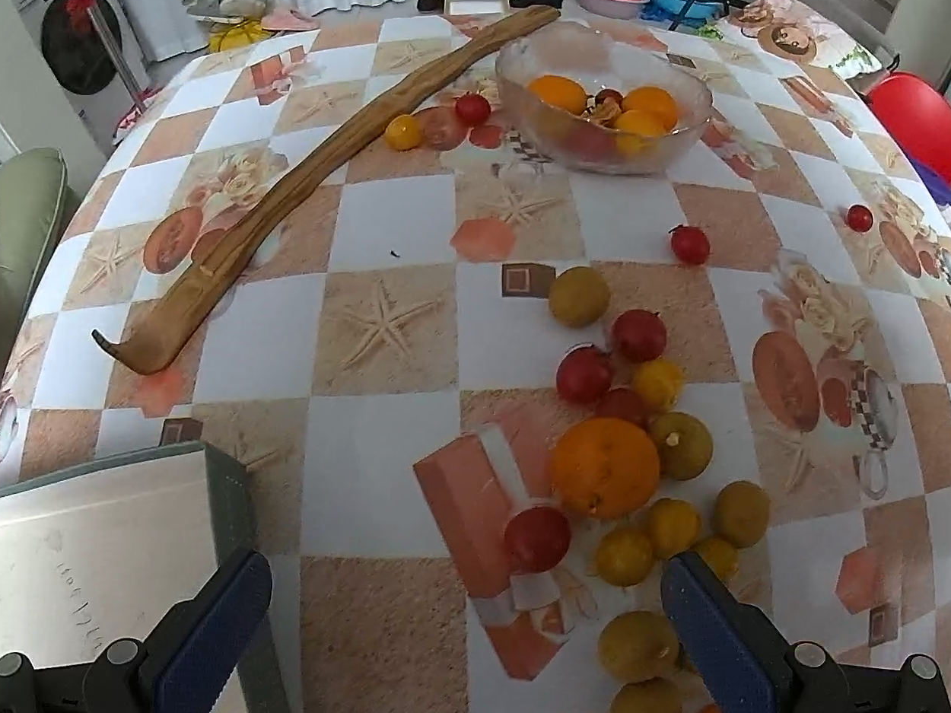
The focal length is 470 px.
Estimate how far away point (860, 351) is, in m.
0.193
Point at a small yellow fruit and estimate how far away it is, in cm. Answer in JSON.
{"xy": [625, 551], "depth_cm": 15.1}
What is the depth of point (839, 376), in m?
0.188
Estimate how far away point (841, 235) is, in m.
0.222
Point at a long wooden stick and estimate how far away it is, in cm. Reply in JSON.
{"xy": [194, 294], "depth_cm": 20.8}
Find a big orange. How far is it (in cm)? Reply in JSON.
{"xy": [604, 462], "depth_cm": 14.9}
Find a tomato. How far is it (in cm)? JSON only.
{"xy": [536, 534], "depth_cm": 15.3}
